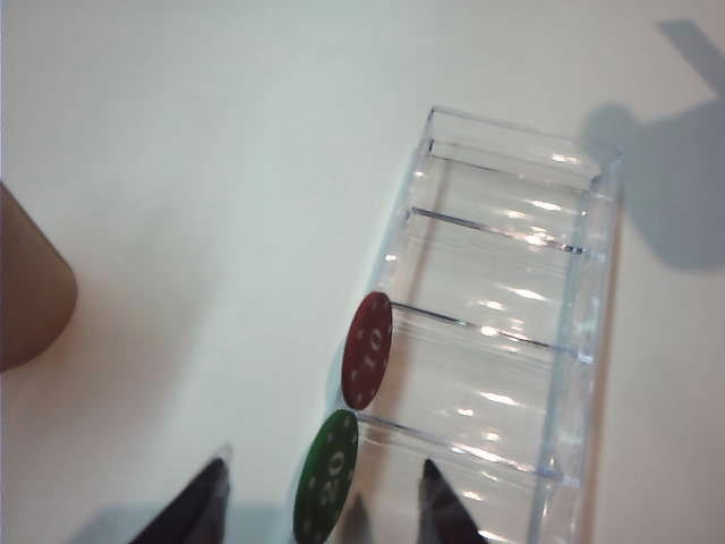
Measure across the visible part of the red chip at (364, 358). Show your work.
Physical span ≈ 3.6 cm
Endpoints: (355, 408), (378, 292)
Span in the image = √((378 - 355)² + (408 - 292)²) = 118 px
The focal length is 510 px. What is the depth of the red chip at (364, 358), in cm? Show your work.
Distance from the camera = focal length · physical span / span in the image = 510 · 3.6 / 118 = 15.6 cm
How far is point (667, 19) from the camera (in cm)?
26.3
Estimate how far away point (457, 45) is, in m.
0.256
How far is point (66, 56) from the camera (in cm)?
25.4
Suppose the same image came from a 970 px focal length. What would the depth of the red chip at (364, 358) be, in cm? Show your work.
Distance from the camera = focal length · physical span / span in the image = 970 · 3.6 / 118 = 29.6 cm
